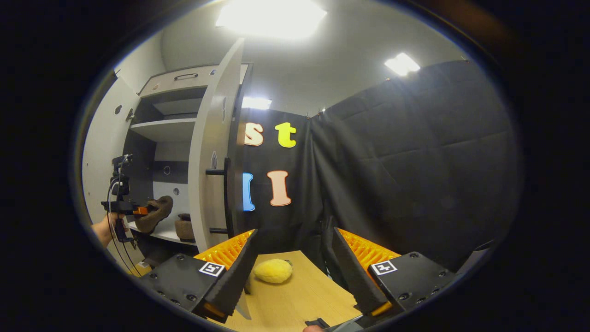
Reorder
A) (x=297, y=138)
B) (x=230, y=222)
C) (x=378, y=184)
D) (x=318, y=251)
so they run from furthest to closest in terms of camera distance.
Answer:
(x=297, y=138) > (x=318, y=251) > (x=378, y=184) > (x=230, y=222)

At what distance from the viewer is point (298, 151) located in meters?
1.341

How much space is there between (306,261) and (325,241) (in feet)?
1.129

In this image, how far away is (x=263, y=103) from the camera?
130.7 cm

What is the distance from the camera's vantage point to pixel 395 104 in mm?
622

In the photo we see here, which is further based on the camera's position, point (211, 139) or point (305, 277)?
point (305, 277)

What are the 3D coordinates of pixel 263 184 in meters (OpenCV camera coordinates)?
(-0.260, 0.144, 1.159)

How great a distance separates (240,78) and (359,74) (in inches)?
69.00

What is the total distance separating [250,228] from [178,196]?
26.57 inches

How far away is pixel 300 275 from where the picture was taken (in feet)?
1.843

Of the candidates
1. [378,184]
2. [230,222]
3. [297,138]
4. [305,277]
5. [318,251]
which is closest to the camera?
[230,222]

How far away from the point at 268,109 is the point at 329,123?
612mm

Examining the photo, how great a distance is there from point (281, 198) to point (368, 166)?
73.8cm

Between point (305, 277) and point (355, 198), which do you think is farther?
point (355, 198)

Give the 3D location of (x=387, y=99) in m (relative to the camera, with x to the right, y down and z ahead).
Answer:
(0.553, -0.476, 0.669)

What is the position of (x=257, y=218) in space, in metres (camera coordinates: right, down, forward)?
(-0.303, 0.452, 1.091)

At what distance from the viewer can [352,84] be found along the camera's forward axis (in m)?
1.416

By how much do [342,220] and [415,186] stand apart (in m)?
0.549

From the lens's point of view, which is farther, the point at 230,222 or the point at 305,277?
the point at 305,277

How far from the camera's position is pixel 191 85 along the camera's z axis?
1.201 ft

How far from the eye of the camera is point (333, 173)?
107.0 cm

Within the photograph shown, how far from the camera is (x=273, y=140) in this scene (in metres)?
1.267

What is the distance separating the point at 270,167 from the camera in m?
1.210
